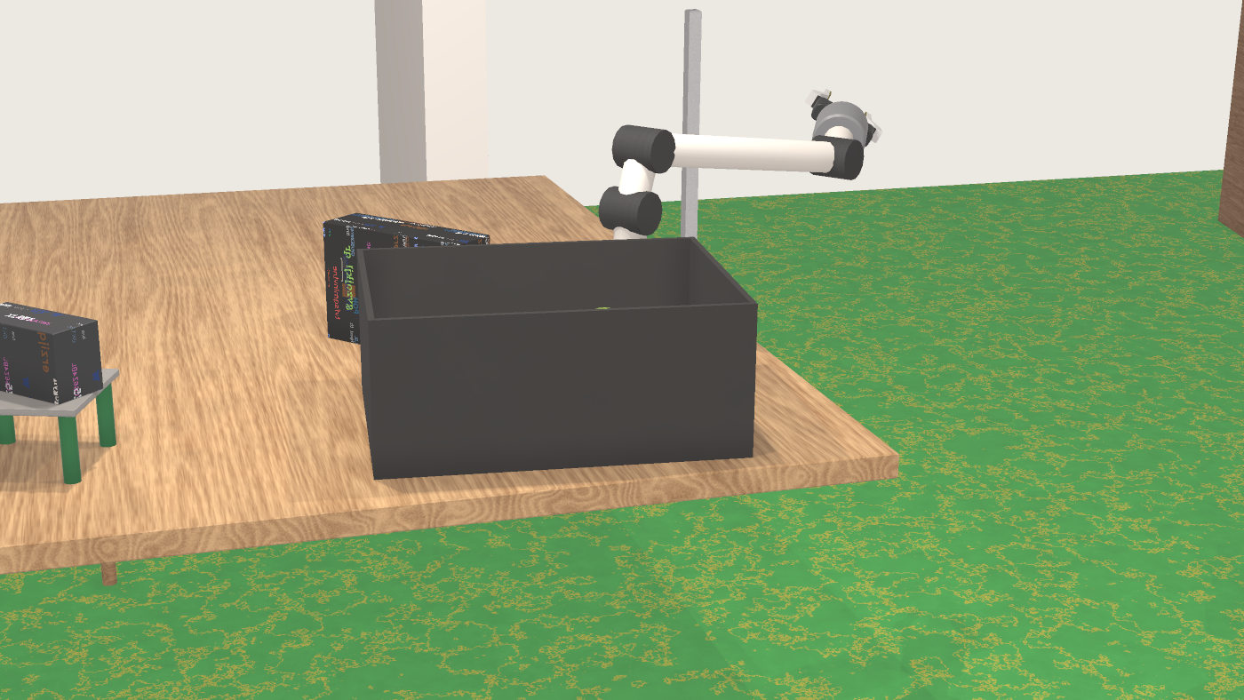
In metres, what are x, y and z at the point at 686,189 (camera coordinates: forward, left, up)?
(4.608, -0.171, 0.425)

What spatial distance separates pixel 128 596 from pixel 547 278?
65.25 inches

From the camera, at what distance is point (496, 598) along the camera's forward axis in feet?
11.03

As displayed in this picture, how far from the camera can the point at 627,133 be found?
2.10 meters

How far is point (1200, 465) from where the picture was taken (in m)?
4.07

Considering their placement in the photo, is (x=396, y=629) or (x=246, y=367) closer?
(x=246, y=367)

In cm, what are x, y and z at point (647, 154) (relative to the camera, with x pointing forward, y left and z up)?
(207.4, -3.0, 23.4)

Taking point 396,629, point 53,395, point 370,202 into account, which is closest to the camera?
point 53,395

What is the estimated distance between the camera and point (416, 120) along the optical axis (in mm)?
3589

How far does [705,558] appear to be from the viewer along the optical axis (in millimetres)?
3549

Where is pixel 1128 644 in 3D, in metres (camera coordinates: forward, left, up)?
(3.195, -0.929, -0.541)

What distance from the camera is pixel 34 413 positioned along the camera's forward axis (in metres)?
1.74

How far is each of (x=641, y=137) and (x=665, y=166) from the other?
0.159 ft

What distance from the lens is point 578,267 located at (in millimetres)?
2061

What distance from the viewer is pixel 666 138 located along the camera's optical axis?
2093 millimetres

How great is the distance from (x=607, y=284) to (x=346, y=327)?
377 mm

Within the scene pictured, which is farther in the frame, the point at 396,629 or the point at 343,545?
the point at 343,545

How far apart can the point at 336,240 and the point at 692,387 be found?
0.61 meters

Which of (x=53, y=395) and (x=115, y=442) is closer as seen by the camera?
(x=53, y=395)

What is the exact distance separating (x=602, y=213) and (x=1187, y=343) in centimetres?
335.7

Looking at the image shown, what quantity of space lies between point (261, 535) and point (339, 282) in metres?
0.60

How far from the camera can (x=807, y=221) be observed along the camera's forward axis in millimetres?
6474

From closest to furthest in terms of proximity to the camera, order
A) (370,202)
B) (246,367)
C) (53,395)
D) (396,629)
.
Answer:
(53,395) < (246,367) < (370,202) < (396,629)
